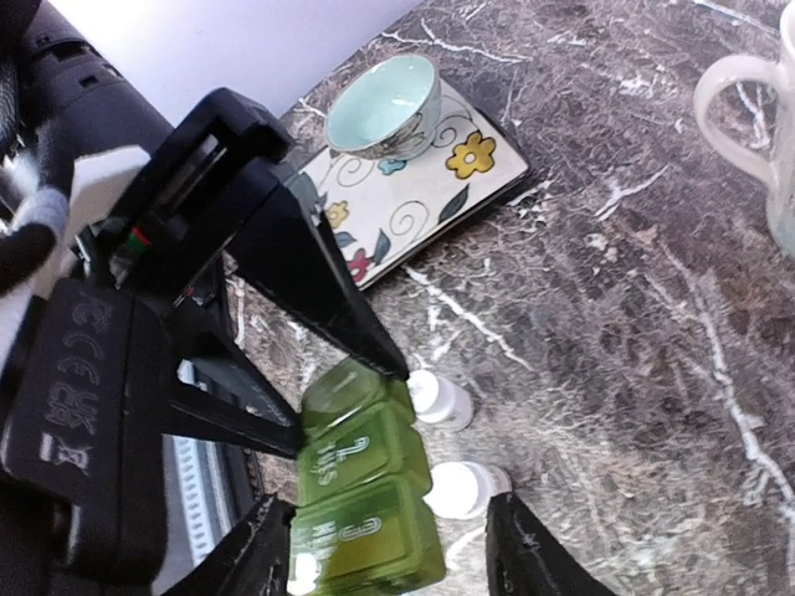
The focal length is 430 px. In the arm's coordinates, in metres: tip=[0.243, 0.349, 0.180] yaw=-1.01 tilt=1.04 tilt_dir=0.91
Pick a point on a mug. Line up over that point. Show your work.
Mug: at (743, 155)
Where the gripper would land: (402, 514)
Gap right in the image ≈ 0.165 m
Gap up in the image ≈ 0.146 m
Image right, in the arm's axes = (cos(yaw), sin(yaw)) = (cos(-1.01), sin(-1.01)) = (0.532, -0.847)
Image up, in the arm's axes = (-sin(yaw), cos(yaw)) = (0.847, 0.532)
Move = gap right × image right + gap up × image up = 0.165 × (0.532, -0.847) + 0.146 × (0.847, 0.532) = (0.211, -0.062) m
Goal = tip + move = (0.243, 0.349) + (0.211, -0.062) = (0.454, 0.287) m
Distance to move = √(0.211² + (-0.062)²) = 0.220 m
Already lined up (within 0.02 m)? 0.220 ≥ 0.02, so no
